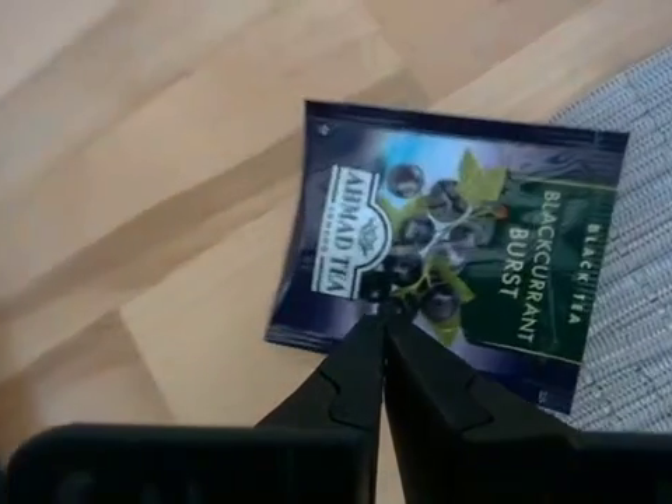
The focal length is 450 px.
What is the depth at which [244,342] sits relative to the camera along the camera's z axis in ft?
0.415

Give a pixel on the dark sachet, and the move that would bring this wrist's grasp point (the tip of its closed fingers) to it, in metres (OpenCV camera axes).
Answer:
[454, 252], offset (0.022, -0.020, 0.004)

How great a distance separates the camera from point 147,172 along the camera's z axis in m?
0.132

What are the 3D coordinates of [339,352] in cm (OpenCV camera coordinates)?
(0.1, 1.8, 8.2)

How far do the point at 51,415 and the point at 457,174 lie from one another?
0.137 m

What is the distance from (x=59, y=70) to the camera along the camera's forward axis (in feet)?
0.450

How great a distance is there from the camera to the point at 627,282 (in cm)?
11.3

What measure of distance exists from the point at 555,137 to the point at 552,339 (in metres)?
0.050

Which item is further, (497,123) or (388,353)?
(497,123)

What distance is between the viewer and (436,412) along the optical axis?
0.199 feet

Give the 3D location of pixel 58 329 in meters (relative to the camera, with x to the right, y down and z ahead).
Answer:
(-0.084, 0.024, 0.134)

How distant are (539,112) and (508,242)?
35 millimetres

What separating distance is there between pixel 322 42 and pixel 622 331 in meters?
0.109

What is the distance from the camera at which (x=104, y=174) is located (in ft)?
0.439

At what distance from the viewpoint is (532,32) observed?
0.389 ft

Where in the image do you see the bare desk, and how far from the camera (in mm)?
(83, 167), 135 mm

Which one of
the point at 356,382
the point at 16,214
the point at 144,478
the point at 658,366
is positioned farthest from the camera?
the point at 16,214

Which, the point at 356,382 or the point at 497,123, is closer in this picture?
the point at 356,382

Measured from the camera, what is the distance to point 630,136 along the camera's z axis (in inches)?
4.50
